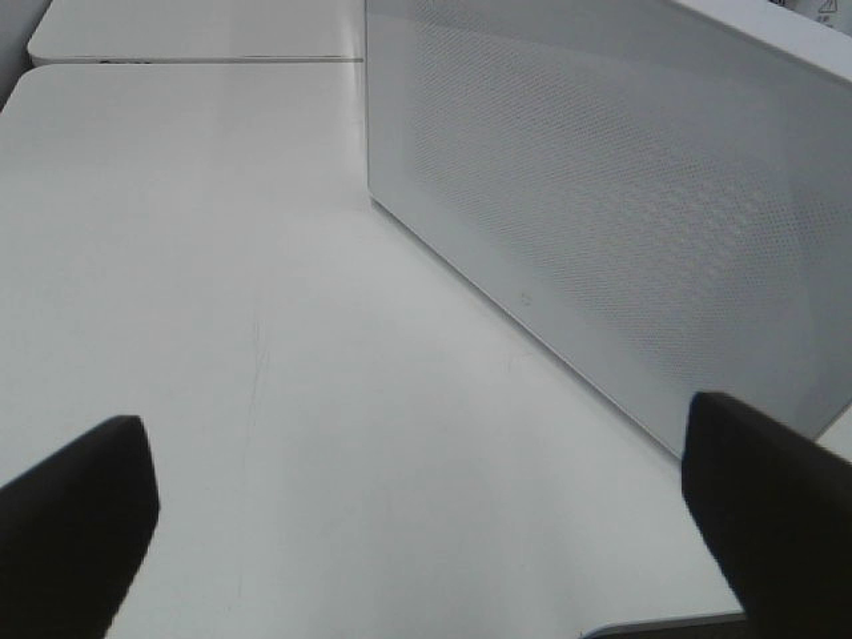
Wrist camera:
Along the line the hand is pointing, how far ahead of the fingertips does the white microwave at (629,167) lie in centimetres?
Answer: 22.6 centimetres
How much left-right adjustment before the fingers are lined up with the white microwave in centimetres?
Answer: right 10.6 centimetres
